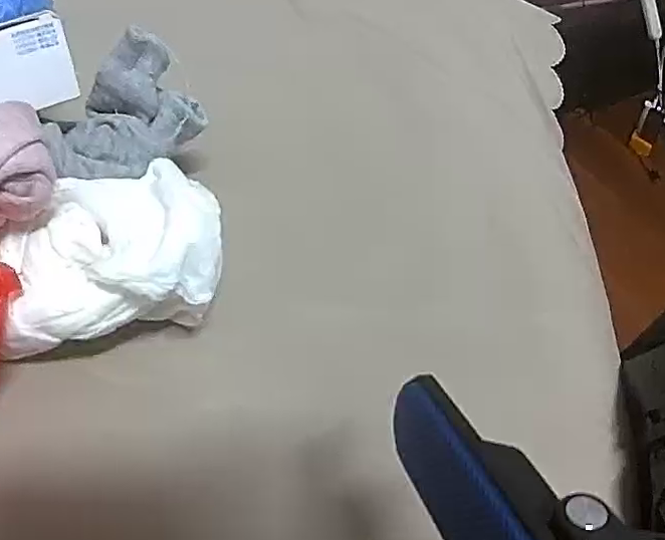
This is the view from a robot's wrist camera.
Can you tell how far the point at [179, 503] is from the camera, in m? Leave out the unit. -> 0.144
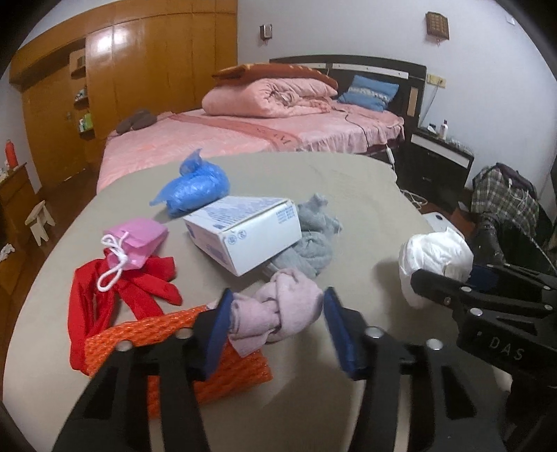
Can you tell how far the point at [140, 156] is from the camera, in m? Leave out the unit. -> 0.610
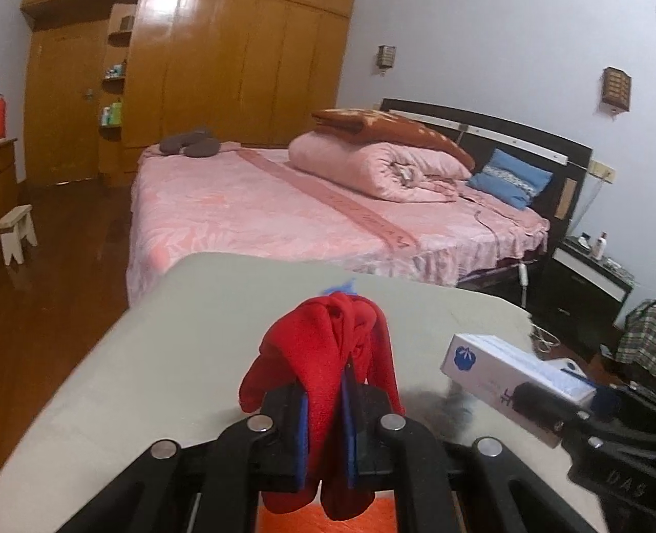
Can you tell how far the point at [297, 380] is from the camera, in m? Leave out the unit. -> 0.099
